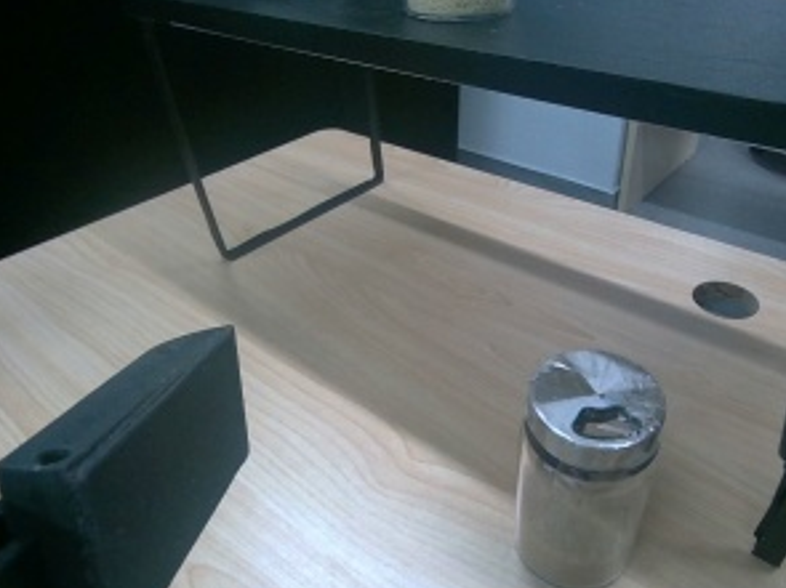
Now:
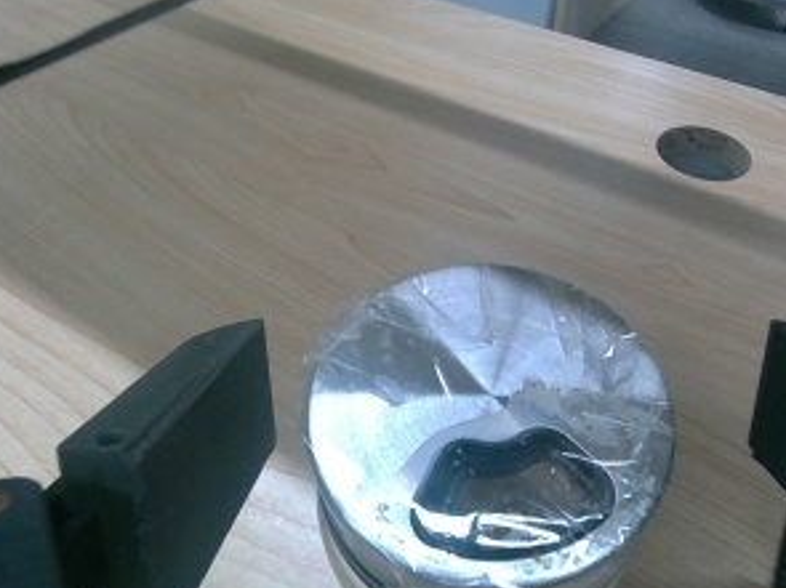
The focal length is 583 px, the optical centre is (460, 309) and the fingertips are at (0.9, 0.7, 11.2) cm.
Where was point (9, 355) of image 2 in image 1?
[298, 403]
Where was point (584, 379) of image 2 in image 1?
[631, 389]
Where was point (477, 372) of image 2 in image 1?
[593, 385]
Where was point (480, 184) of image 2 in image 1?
[571, 316]
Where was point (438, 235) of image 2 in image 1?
[547, 347]
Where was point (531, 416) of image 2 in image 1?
[612, 401]
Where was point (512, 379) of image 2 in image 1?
[605, 388]
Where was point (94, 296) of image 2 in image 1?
[340, 373]
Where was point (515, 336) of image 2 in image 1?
[606, 375]
